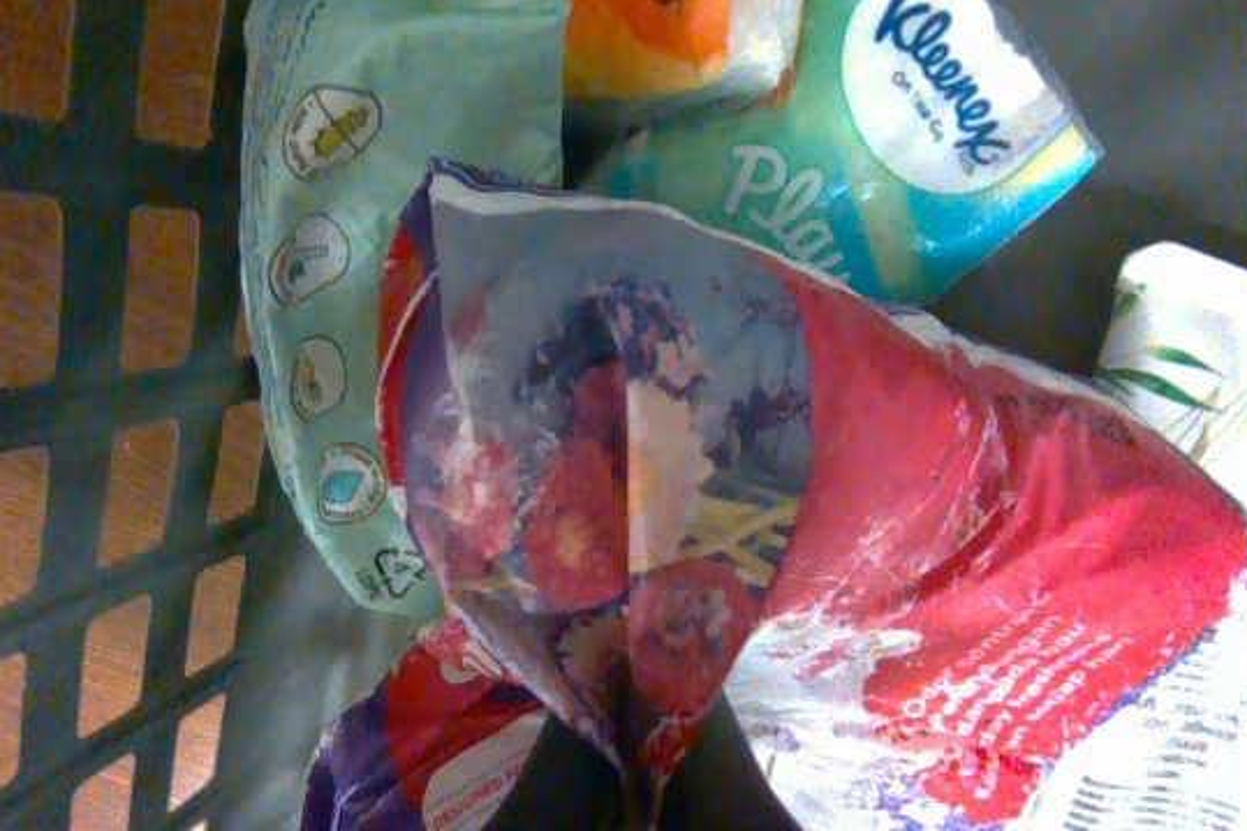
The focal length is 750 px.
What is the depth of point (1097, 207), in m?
0.14
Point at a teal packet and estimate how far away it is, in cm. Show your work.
Pixel: (921, 144)
Endpoints: (786, 88), (944, 291)
Apparent size = √((944 − 786)² + (291 − 88)²) = 257 px
True size ≈ 4.2 cm
Distance from the camera = focal length × true size ÷ apparent size = 750 × 4.2 ÷ 257 = 12.3 cm
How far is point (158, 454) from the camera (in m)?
0.13
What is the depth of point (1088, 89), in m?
0.13
